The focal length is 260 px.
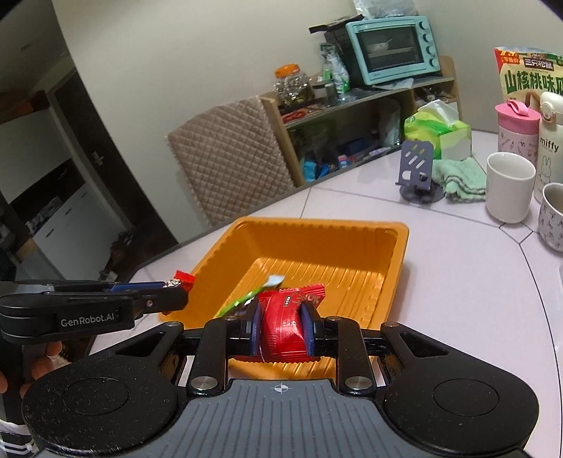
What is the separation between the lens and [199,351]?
7.2 cm

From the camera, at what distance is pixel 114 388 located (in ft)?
0.16

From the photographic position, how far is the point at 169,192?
1.31 m

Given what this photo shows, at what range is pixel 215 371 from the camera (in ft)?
0.20

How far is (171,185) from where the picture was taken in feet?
4.25

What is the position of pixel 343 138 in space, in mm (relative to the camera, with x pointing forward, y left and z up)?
(1299, -328, 560)

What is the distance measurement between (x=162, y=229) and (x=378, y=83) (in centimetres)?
243.8

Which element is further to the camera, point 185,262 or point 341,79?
point 341,79

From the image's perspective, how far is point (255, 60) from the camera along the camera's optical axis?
101.6 cm

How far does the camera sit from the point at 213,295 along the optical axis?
377 millimetres

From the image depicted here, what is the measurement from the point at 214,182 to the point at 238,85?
1.617 feet

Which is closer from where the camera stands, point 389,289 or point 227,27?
point 389,289

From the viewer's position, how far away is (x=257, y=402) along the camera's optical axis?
2.01 inches

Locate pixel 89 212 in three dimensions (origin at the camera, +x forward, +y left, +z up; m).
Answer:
(2.264, 2.075, 0.331)

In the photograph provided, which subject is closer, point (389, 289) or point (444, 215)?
point (389, 289)

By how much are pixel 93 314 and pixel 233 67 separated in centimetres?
125.8

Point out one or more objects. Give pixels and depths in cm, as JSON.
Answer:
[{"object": "larger red snack pack", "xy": [283, 325], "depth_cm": 11.6}]

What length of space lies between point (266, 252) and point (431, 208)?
0.28m
